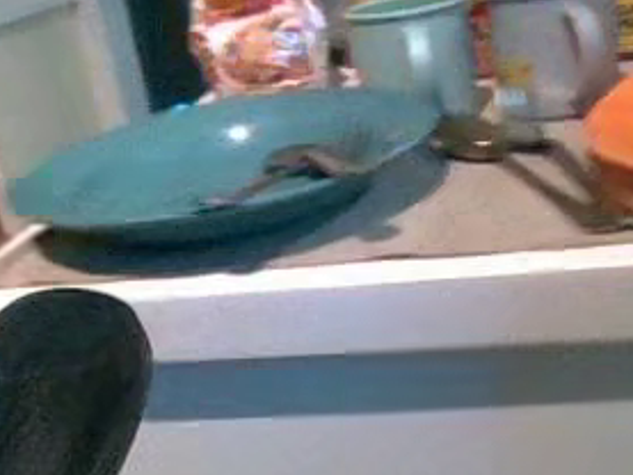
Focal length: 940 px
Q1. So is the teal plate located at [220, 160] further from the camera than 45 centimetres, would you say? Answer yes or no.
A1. yes

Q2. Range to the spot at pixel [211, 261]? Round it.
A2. roughly 46 centimetres

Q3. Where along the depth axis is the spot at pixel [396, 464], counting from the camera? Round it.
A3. roughly 46 centimetres

